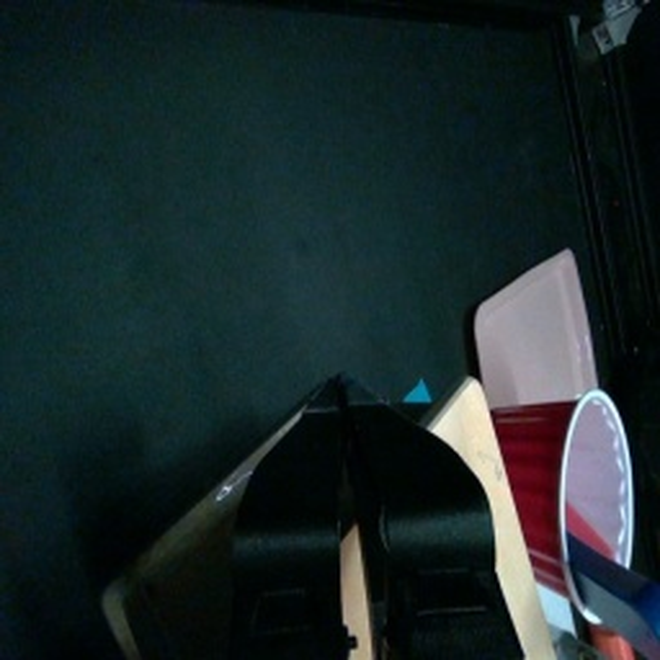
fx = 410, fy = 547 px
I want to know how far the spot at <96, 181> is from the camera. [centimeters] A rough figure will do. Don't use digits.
nineteen centimetres
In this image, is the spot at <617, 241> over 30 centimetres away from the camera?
yes
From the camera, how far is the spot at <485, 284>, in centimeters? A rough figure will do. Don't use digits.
thirty-seven centimetres
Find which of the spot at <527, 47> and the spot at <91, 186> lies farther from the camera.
the spot at <527, 47>
